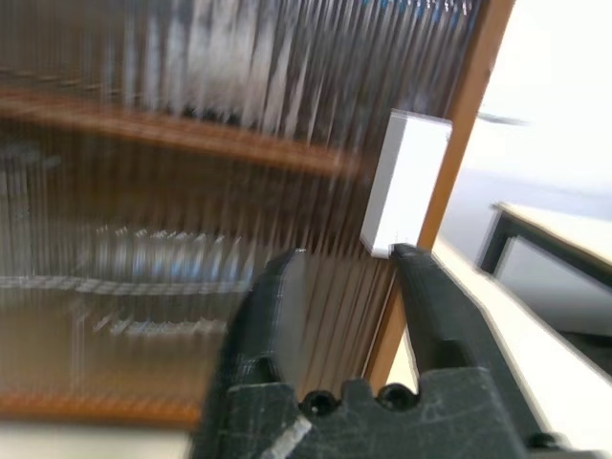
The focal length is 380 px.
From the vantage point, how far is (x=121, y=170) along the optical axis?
17.8cm

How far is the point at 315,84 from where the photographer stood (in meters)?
0.174

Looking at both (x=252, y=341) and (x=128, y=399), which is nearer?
(x=252, y=341)

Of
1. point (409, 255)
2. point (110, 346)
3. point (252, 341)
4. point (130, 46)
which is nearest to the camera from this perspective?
point (252, 341)

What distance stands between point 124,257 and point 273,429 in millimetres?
160

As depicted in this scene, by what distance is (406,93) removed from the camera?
0.585ft

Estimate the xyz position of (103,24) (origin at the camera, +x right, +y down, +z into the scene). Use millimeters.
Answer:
(-84, -88, 154)

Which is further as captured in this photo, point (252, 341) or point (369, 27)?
point (369, 27)

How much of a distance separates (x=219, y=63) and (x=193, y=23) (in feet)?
0.062

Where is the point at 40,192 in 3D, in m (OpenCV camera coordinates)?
(-0.126, -0.019, 0.176)

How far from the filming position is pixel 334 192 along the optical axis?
0.637ft

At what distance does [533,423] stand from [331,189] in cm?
14.8

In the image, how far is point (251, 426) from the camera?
0.057 m

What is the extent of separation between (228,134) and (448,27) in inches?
4.51

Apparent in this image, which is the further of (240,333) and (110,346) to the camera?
(110,346)

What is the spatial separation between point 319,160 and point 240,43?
65 mm

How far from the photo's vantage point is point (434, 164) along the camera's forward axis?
0.181 m

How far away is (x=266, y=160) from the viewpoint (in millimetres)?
185

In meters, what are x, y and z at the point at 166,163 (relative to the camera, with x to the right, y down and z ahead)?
(-0.066, -0.033, 0.179)

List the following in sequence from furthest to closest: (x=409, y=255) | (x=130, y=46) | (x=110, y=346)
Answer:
(x=110, y=346) → (x=130, y=46) → (x=409, y=255)

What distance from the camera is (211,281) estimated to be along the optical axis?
0.664ft

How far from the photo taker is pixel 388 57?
17.2 cm

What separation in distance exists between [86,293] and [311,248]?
12.2 cm
